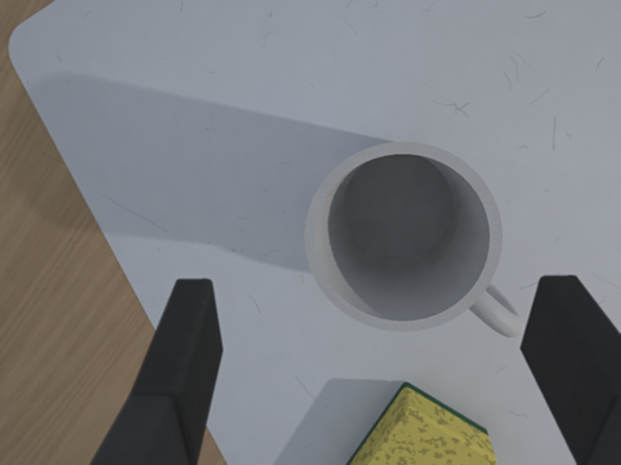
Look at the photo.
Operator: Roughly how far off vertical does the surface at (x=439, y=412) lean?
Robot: 1 deg
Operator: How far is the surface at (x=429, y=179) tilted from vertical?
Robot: 90 deg
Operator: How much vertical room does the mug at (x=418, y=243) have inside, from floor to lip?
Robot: 92 mm
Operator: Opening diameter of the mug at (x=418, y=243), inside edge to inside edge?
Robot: 64 mm
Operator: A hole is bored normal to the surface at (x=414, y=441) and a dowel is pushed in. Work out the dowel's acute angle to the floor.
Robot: 90 deg
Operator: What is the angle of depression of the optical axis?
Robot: 76 deg
